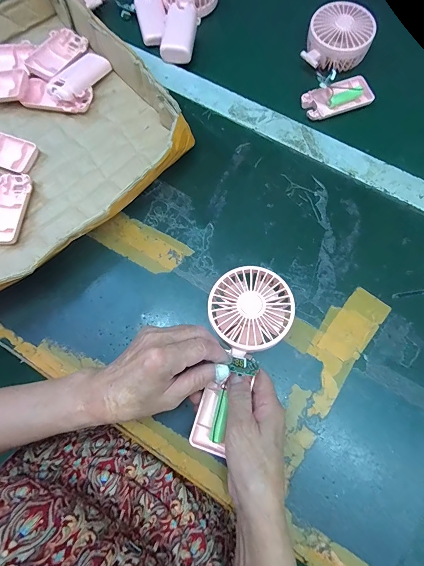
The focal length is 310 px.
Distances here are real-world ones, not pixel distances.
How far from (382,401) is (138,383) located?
254 millimetres

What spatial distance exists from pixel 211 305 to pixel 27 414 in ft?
0.60

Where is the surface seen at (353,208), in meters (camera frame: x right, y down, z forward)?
(0.180, -0.095, 0.383)

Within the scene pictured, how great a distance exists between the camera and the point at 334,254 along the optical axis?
1.203ft

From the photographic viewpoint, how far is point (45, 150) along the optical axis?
0.43 m

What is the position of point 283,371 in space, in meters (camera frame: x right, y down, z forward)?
(0.079, 0.096, 0.333)

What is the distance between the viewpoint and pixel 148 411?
0.864ft

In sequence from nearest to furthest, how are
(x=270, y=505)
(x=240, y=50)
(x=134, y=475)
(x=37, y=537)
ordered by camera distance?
(x=37, y=537), (x=270, y=505), (x=134, y=475), (x=240, y=50)

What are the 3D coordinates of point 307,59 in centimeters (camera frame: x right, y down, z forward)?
(13.3, -31.0, 42.1)

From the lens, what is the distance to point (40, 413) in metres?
0.27

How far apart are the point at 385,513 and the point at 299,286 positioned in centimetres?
23.7

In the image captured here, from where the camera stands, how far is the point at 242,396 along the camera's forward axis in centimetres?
27.7

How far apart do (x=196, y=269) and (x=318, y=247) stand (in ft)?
0.49

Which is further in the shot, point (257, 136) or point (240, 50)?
point (240, 50)

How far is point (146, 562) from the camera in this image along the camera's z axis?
236mm

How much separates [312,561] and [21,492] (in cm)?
26.1

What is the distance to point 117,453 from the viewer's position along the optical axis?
1.078 feet

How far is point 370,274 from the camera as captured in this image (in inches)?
14.04

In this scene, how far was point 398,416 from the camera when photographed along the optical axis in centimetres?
31.4

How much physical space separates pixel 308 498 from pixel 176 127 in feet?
1.36

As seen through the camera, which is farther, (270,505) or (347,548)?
(347,548)

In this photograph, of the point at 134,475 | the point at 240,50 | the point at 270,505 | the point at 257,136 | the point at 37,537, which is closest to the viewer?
the point at 37,537

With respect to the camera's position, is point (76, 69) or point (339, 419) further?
point (76, 69)
